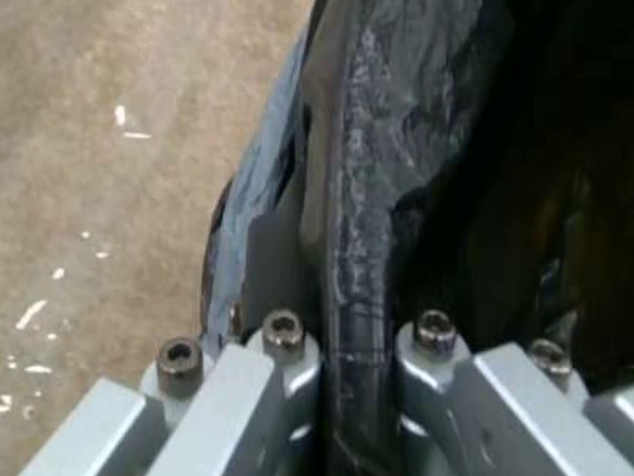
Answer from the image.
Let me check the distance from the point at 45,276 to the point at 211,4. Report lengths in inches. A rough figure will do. 12 inches
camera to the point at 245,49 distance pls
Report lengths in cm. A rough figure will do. 54 centimeters
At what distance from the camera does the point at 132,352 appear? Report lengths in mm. 370 millimeters
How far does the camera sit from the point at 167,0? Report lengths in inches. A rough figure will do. 22 inches
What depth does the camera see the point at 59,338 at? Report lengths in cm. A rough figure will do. 37 centimeters
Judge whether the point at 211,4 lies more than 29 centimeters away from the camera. yes
